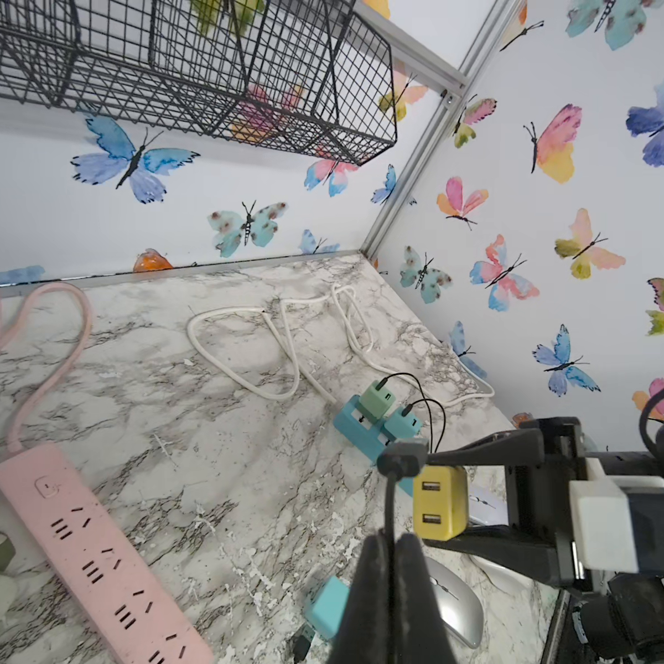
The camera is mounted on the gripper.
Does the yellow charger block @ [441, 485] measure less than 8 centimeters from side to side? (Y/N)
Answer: Y.
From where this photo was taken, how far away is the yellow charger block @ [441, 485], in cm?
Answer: Looks like 22.7 centimeters.
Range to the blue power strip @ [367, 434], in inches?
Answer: Roughly 20.9 inches from the viewpoint.
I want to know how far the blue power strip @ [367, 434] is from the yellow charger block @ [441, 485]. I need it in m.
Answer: That's roughly 0.313 meters.
